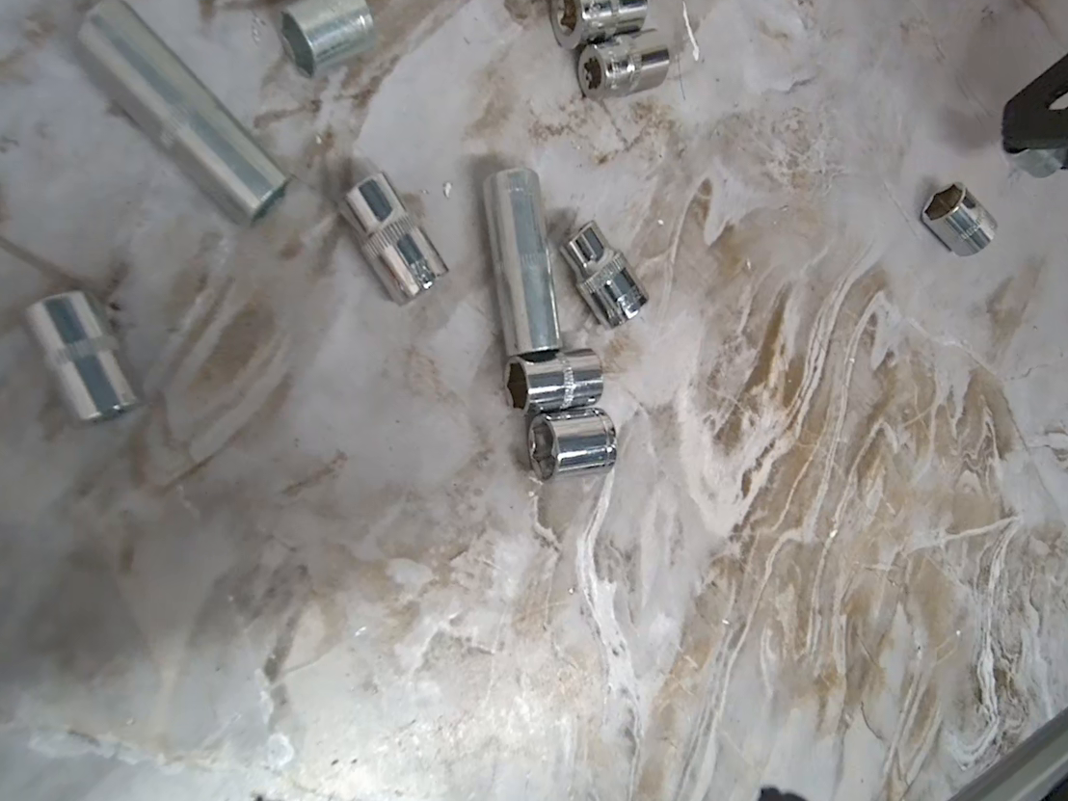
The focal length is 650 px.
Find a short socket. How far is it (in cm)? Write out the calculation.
Location: (623, 65)
Opposite edges: (578, 74), (671, 56)
Size in pixels = √((671 − 578)² + (74 − 56)²) = 95 px
Real size ≈ 2.9 cm
Distance = focal length × real size / size in pixels = 650 × 2.9 / 95 = 19.8 cm
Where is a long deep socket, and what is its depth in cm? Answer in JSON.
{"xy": [513, 193], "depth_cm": 18.0}
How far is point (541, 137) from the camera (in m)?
0.199
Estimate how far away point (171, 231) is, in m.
0.157
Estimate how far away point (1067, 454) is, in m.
0.323
